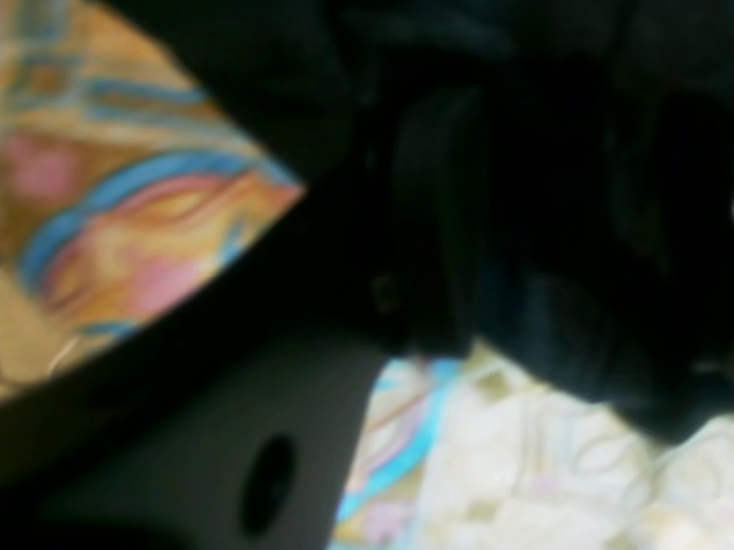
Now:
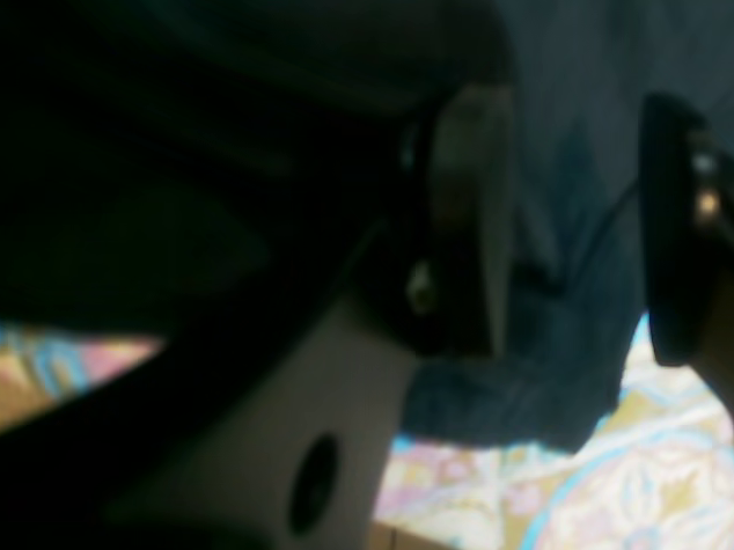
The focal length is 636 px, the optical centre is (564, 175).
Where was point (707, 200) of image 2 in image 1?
on the gripper
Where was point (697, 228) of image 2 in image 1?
on the gripper
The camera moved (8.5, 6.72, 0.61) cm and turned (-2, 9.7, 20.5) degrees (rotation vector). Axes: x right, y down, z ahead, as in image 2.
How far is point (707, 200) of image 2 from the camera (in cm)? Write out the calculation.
Match in image 1: it moves with the camera, so can't triangulate
Depth ~ 8.6 cm
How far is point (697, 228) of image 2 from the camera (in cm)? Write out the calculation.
Match in image 1: it moves with the camera, so can't triangulate
Depth ~ 8.5 cm
